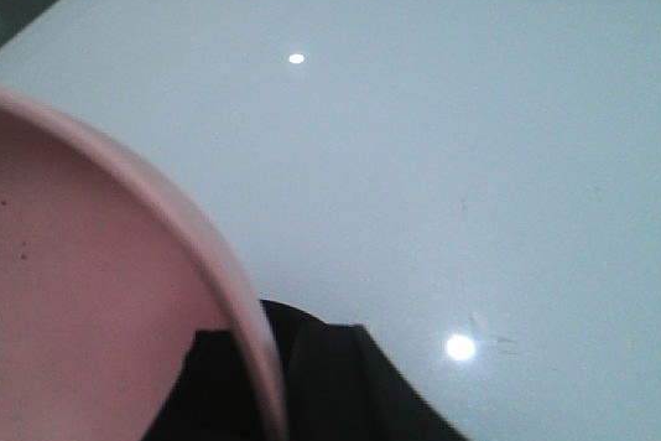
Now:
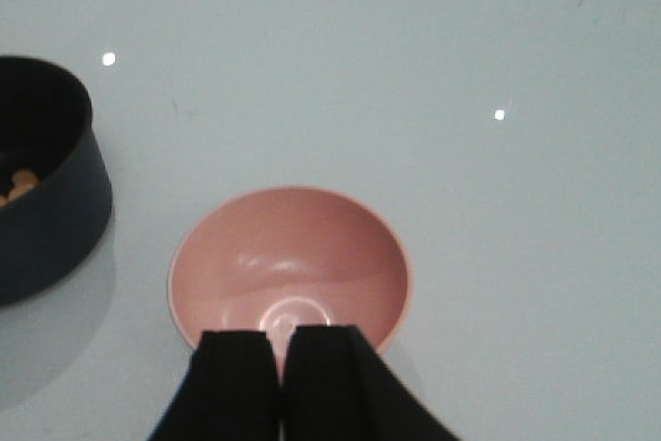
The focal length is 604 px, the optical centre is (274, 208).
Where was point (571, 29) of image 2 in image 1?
out of view
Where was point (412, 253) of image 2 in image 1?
out of view
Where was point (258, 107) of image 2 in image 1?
[587, 287]
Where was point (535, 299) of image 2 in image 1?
out of view
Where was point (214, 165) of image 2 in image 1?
[536, 400]
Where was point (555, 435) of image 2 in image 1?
out of view
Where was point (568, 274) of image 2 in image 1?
out of view
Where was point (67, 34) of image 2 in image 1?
[298, 139]
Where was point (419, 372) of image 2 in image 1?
out of view
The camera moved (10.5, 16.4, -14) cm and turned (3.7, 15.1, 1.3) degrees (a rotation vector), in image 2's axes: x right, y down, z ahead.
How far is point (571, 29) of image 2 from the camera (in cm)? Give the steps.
Match in image 1: out of view, so can't triangulate
Depth by eye ≈ 60.7 cm
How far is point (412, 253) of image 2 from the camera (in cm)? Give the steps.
Match in image 1: out of view, so can't triangulate
Depth by eye ≈ 42.0 cm
